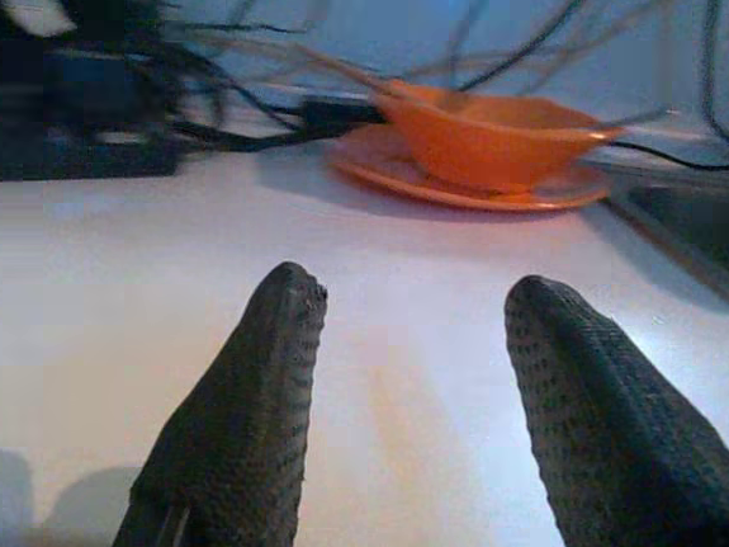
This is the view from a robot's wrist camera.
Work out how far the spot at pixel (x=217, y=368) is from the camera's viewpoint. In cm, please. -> 7.2 cm.
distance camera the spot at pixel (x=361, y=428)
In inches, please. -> 7.0 in.
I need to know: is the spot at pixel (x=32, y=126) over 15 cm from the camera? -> Yep.
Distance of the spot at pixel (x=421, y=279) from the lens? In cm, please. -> 27.4 cm.
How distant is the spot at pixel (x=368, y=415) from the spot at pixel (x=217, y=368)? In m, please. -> 0.119 m.
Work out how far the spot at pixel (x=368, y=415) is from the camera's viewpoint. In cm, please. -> 18.3 cm.
